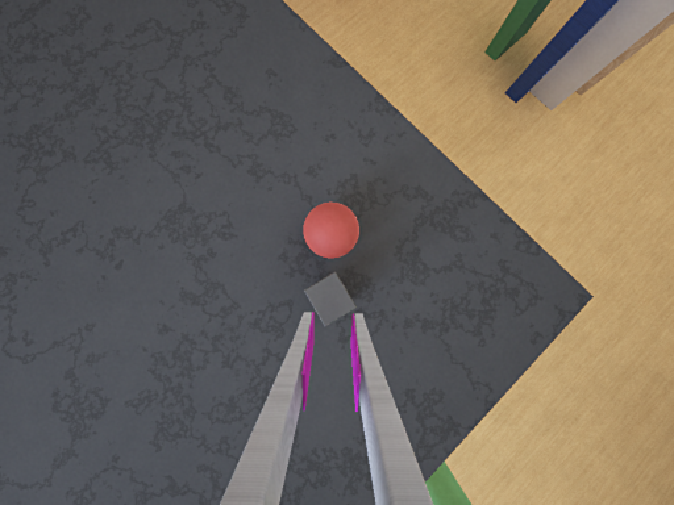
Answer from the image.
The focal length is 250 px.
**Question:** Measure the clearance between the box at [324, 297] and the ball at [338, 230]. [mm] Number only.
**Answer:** 16

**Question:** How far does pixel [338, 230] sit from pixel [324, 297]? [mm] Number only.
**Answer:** 63

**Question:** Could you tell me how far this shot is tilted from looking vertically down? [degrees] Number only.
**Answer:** 8

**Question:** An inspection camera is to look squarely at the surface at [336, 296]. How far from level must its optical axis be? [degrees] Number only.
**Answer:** 90

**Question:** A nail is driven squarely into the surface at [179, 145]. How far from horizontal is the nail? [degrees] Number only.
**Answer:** 90

